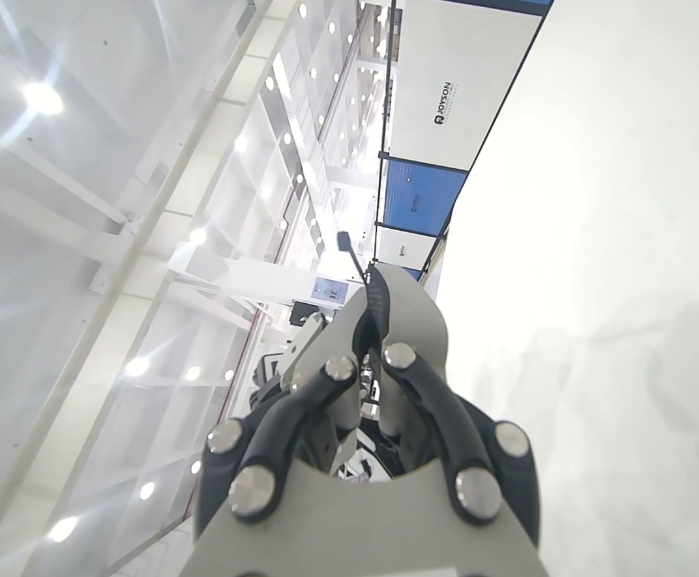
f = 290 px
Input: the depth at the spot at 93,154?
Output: About 3.22 meters
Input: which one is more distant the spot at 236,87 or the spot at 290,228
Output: The spot at 290,228
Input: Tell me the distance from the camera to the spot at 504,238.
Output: About 0.31 meters
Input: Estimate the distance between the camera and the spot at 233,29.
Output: About 4.16 meters
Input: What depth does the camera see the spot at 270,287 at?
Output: About 3.72 meters
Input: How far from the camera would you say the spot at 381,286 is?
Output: About 0.11 meters
